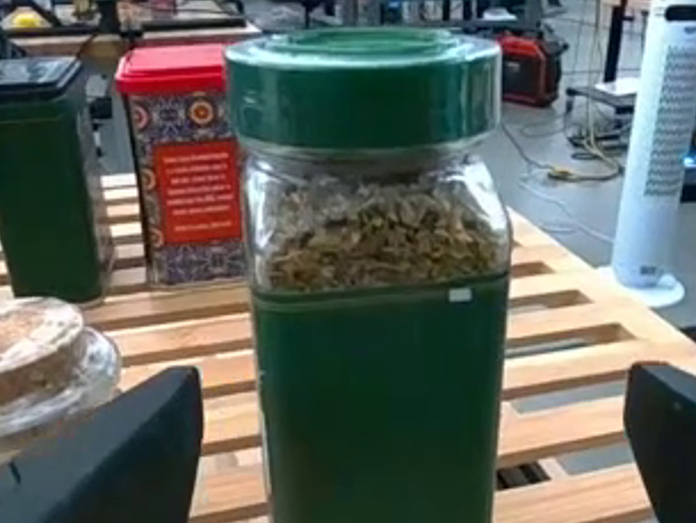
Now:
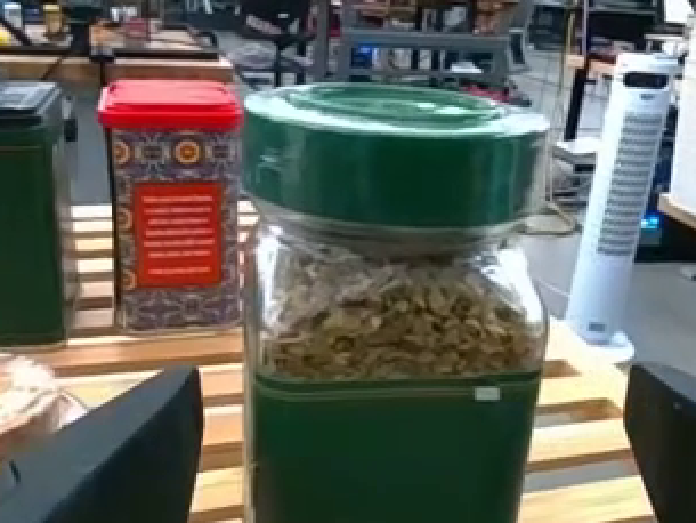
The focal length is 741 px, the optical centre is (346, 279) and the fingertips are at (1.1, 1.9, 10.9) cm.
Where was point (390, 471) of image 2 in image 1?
[380, 371]
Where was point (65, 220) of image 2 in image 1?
[95, 189]
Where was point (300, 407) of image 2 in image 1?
[294, 317]
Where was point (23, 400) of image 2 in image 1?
[53, 333]
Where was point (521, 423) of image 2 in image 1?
[494, 319]
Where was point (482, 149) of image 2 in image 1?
[436, 74]
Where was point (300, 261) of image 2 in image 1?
[286, 190]
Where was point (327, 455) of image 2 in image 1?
[322, 359]
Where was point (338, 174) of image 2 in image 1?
[309, 107]
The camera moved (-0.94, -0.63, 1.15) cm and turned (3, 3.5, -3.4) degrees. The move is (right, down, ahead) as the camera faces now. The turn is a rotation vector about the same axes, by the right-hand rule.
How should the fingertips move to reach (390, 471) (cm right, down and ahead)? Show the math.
In image 1: (380, 371)
Lens distortion: small
Without the rotation = (380, 371) rotated by (-3, -3.5, 3.4) degrees = (328, 411)
Disparity in x = 328 − 390 = -62 px
Pixels from centre = 328 − 346 = -18 px
Depth = (focal length × move right − pixels from centre × move ahead) ÷ disparity = (741 × (-0.94) − (-18) × 1.15) ÷ (-62) = (-696.54 − (-20.7)) ÷ (-62) = -675.84 ÷ (-62) = 10.9 cm
Right of the camera = (x − centre x) × depth ÷ focal length = (390 − 346) × 10.9 ÷ 741 = 0.6 cm
Down from the camera = (y − centre y) × depth ÷ focal length = (471 − 279) × 10.9 ÷ 741 = 2.8 cm
Offset = (right, down, depth) − fingertips = (0.6, 2.8, 10.9) − (1.1, 1.9, 10.9) = (-0.5, 0.9, 0.0) cm
Would the fingertips close on that exact spot? yes
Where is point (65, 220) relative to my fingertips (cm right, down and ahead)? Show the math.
In image 1: (95, 189)
Lens distortion: small, but the point shifts too little to triangulate reliably
Estimated depth ≈ 26.0 cm
Right of the camera = (x − centre x) × depth ÷ focal length = (65 − 346) × 26.0 ÷ 741 = -9.9 cm
Down from the camera = (y − centre y) × depth ÷ focal length = (220 − 279) × 26.0 ÷ 741 = -2.1 cm
Offset = (right, down, depth) − fingertips = (-9.9, -2.1, 26.0) − (1.1, 1.9, 10.9) = (-11.0, -4.0, 15.1) cm
Would the fingertips close on that exact spot? no
